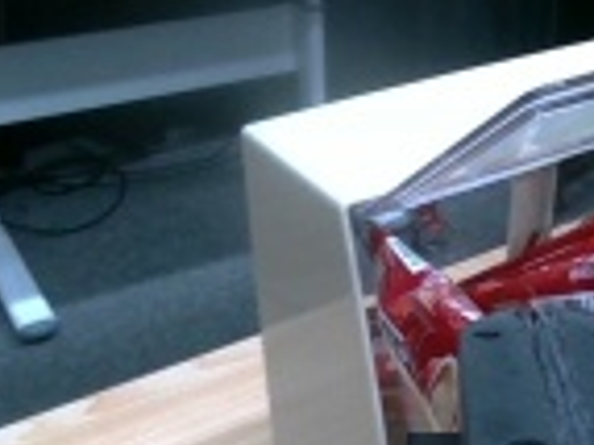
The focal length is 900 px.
- est. distance the surface at (118, 380) to the surface at (2, 89): 0.64 meters
- the surface at (14, 168) distance from viewpoint: 2.23 meters
- camera range to the surface at (326, 380): 0.30 meters
- Euclidean distance the surface at (550, 201) to the surface at (313, 89): 1.76 meters
- distance between the surface at (326, 380) and the surface at (575, 185): 0.14 meters
- closest to lens, the surface at (2, 89) or the surface at (550, 201): the surface at (550, 201)
